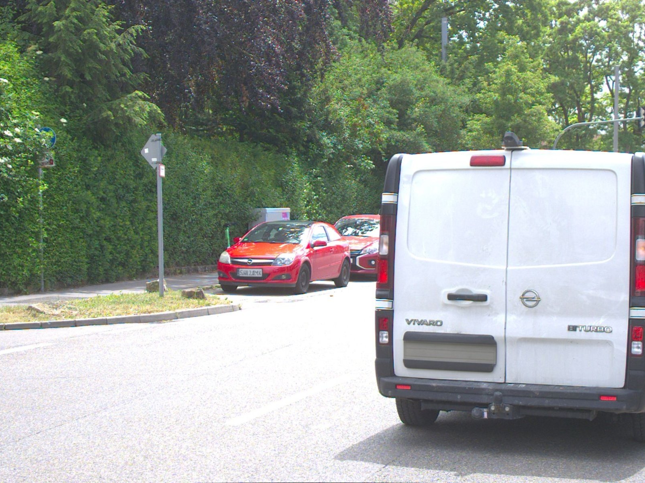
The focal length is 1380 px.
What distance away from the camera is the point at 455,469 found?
8.36 m

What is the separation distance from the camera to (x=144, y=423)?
9925mm

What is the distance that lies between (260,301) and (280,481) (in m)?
17.1

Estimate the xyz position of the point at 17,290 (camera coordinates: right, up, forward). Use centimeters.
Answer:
(-544, -88, 2462)

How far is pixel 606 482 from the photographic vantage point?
8.09 meters

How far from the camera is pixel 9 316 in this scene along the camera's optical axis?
19.9 metres

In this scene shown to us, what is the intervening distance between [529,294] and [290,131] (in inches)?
1251

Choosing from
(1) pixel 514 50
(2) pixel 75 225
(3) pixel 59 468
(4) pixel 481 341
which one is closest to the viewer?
(3) pixel 59 468

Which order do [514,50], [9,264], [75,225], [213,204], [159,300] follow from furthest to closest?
[514,50]
[213,204]
[75,225]
[9,264]
[159,300]

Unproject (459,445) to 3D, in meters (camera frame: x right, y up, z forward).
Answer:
(0.91, -1.35, 9.22)

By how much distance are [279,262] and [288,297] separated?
2.27 ft

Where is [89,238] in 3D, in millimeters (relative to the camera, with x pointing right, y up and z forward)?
(-4524, 55, 26768)

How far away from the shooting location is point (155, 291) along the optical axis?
26.1 meters

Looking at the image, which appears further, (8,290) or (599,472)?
(8,290)

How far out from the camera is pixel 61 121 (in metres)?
26.4

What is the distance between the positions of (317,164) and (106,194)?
13.7 meters

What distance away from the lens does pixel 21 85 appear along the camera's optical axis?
25.3 meters

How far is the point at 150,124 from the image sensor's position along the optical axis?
1081 inches

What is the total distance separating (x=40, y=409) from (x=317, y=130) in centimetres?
3040

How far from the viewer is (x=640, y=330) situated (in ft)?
27.7

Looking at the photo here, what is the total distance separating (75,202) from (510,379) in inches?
735

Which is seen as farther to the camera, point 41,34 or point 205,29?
point 41,34

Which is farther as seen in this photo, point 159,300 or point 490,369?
point 159,300
